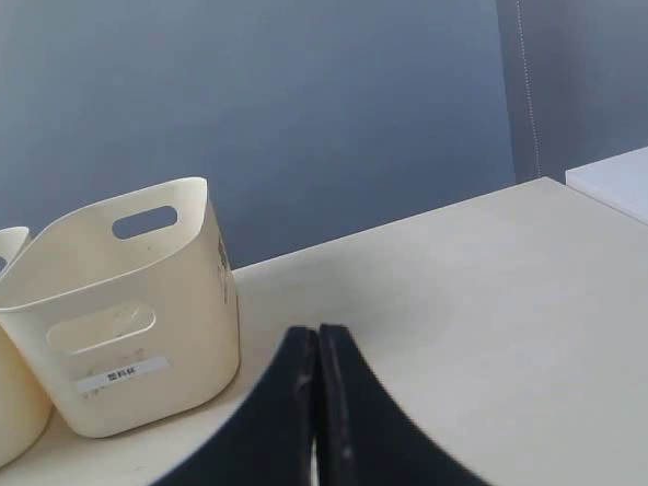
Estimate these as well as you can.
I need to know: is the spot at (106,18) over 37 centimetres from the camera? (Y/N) Y.
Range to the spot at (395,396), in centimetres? About 42 centimetres.
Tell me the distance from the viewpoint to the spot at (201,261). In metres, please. 0.44 metres from the camera.
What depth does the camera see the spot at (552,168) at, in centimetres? Depth: 96 centimetres.
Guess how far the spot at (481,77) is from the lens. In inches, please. Maybe 37 inches.
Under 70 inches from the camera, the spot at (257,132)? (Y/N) Y.
